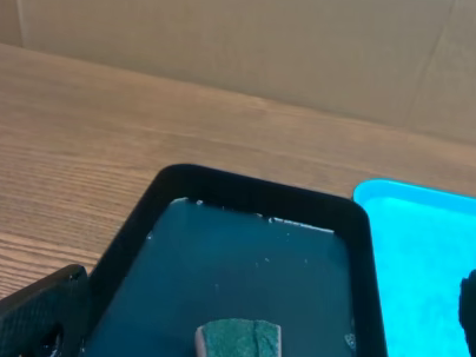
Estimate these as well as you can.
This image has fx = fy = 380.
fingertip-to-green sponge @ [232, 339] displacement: Left by 2.6 centimetres / down by 12.6 centimetres / forward by 8.1 centimetres
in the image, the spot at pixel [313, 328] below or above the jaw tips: Below
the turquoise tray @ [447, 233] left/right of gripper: Right
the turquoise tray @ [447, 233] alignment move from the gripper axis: Right by 17.6 centimetres / down by 18.1 centimetres
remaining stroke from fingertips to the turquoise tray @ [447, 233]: 24.9 centimetres
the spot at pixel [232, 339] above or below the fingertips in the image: Below
